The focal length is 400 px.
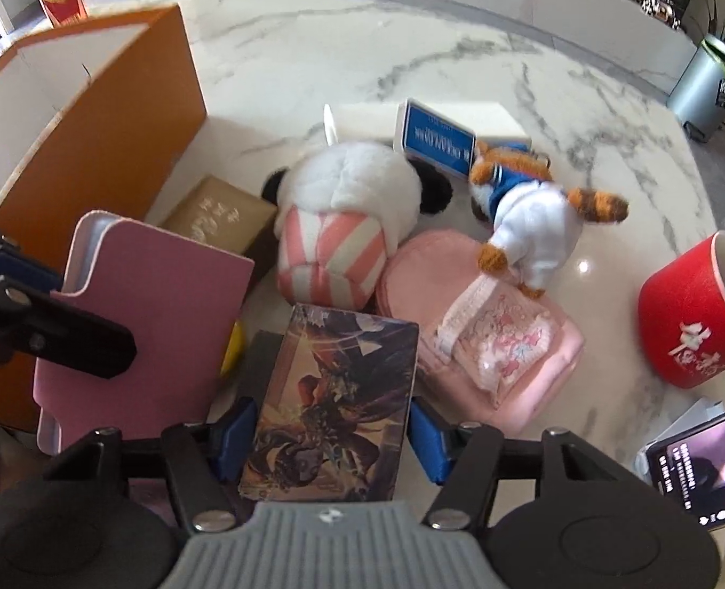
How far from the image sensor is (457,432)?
3.90 inches

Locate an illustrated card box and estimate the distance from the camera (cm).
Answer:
[335,403], 13.7 cm

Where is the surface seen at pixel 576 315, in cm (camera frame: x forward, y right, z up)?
(25.2, 15.1, -1.3)

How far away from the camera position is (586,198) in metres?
0.169

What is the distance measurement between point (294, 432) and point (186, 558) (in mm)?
88

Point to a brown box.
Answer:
(216,217)

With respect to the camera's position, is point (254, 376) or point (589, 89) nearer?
point (254, 376)

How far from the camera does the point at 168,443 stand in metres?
0.078

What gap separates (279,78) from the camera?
33.9cm

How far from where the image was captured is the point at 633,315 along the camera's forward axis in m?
0.256

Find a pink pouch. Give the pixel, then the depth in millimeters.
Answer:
(488,335), 196 millimeters

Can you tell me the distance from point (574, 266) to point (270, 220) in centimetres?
21.7

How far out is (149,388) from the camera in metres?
0.140

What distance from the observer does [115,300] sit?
12.1 cm

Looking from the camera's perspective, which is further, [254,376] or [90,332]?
[254,376]

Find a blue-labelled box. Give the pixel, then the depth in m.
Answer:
(437, 137), 0.241 m

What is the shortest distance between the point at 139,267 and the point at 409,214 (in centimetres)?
14.1

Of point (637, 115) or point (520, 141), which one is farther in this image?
point (637, 115)

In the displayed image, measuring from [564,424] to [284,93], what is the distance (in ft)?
1.133

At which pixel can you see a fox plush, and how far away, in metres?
(526, 207), 0.183 metres

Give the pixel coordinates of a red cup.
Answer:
(698,308)

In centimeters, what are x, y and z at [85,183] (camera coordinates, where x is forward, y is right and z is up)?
(19.2, -16.5, 6.9)

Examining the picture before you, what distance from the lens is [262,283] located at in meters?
0.245
